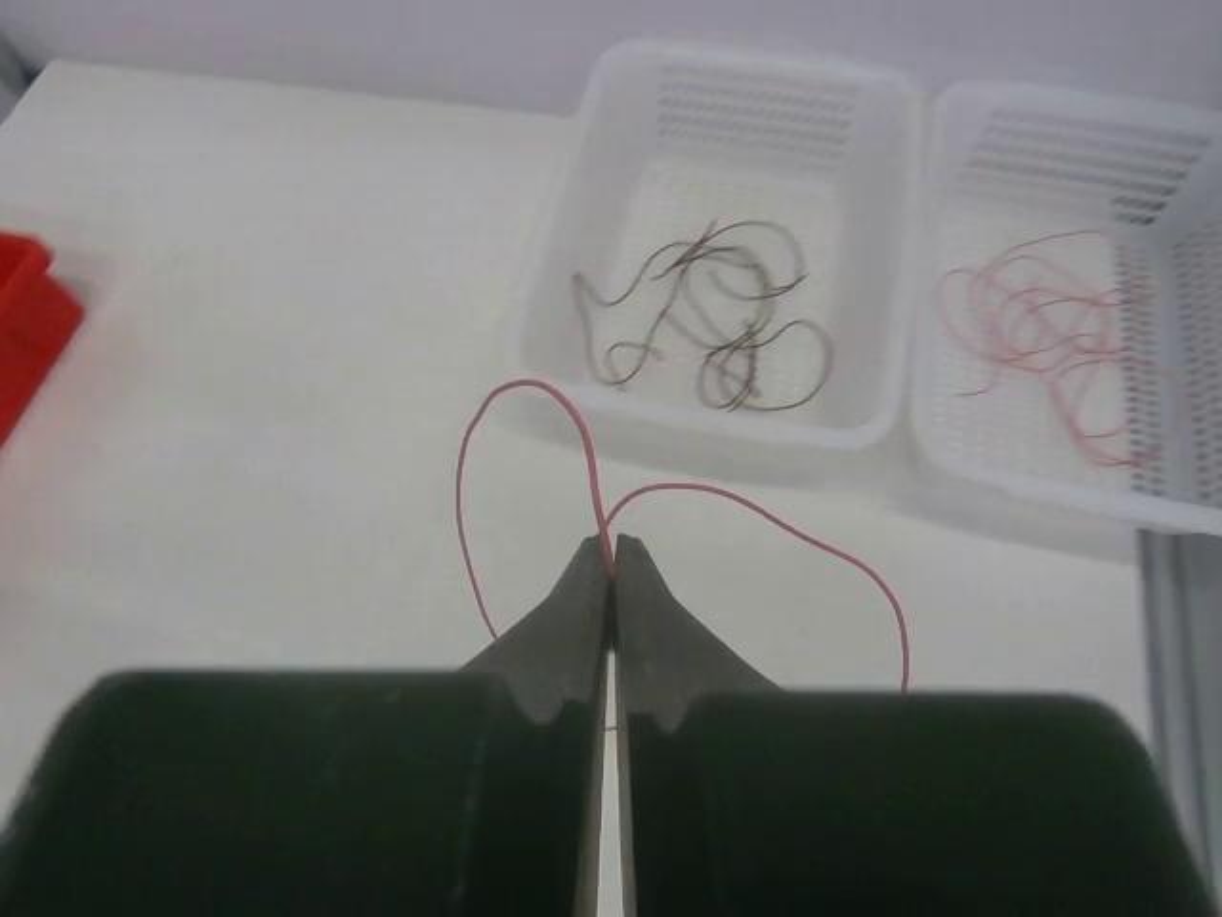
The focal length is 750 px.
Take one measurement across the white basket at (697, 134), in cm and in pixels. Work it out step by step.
Real size ≈ 26.0 cm
Opposite edges: (539, 236), (899, 281)
Size in pixels = √((899 − 539)² + (281 − 236)²) = 363 px
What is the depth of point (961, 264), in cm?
63.7
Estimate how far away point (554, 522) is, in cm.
55.8
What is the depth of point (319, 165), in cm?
72.7
